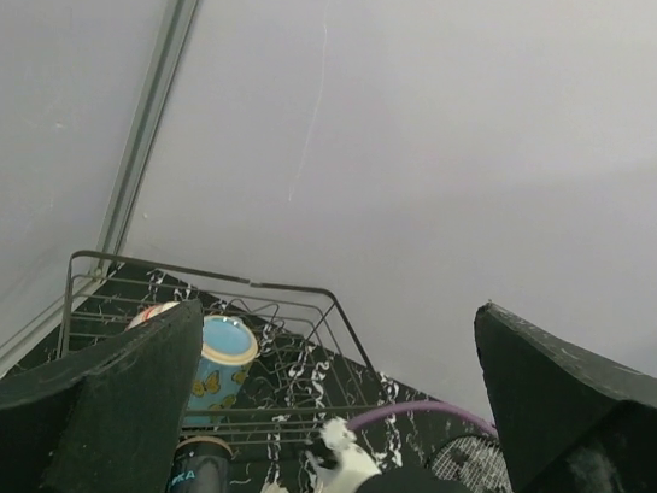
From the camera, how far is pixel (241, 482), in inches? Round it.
22 in
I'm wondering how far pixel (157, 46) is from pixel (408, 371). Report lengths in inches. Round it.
26 in
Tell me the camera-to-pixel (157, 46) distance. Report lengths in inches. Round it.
25 in
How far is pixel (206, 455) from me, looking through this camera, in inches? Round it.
20 in
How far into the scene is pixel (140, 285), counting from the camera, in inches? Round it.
31 in
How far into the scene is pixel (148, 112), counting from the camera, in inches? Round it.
27 in
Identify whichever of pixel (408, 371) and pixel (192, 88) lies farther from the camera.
pixel (408, 371)
